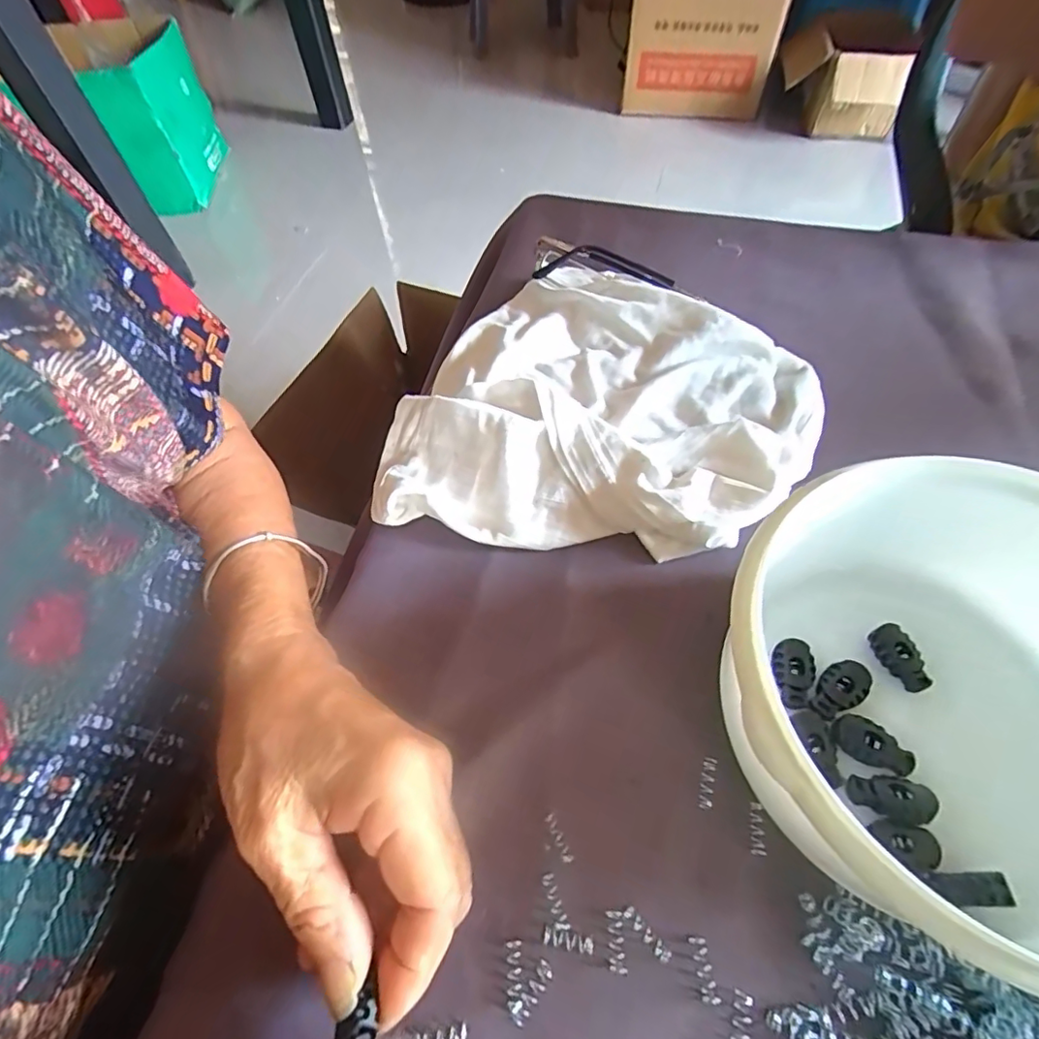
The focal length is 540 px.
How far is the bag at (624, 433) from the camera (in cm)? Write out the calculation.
Edge pixels: (395, 414), (825, 414)
Actual size ≈ 24.1 cm
Apparent size = 825 - 395 = 430 px
Distance from the camera = focal length × actual size / apparent size = 540 × 24.1 / 430 = 30.3 cm
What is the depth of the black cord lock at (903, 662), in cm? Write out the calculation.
Edge pixels: (877, 627), (925, 690)
Actual size ≈ 3.4 cm
Apparent size = √((925 - 877)² + (690 - 627)²) = 79 px
Distance from the camera = focal length × actual size / apparent size = 540 × 3.4 / 79 = 23.2 cm
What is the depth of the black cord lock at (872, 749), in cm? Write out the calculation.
Edge pixels: (833, 723), (913, 770)
Actual size ≈ 3.7 cm
Apparent size = √((913 - 833)² + (770 - 723)²) = 93 px
Distance from the camera = focal length × actual size / apparent size = 540 × 3.7 / 93 = 21.5 cm
